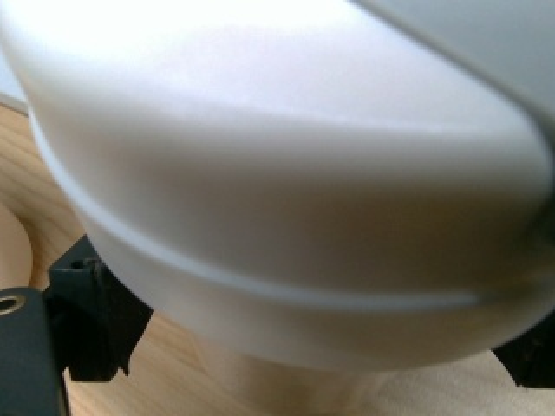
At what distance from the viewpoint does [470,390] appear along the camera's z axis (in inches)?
5.09

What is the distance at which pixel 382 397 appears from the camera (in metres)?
0.127

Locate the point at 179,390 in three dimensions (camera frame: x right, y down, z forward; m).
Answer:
(-0.033, 0.063, 0.128)

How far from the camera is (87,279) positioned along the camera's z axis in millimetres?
70

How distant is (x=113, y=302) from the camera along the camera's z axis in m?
0.075

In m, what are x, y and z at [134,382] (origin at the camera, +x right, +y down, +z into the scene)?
(-0.050, 0.060, 0.129)

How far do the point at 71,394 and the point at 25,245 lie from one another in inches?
2.45

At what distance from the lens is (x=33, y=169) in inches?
7.55

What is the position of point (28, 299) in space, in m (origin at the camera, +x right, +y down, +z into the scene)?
(-0.044, 0.016, 0.065)

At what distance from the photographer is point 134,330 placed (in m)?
0.083

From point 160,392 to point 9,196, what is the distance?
126mm

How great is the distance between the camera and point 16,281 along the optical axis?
13.9 centimetres

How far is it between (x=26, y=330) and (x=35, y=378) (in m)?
0.011

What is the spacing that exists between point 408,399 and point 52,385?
115mm

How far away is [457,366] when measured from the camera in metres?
0.134

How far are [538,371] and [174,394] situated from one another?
10.6cm

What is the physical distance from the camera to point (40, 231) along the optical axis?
0.168 meters
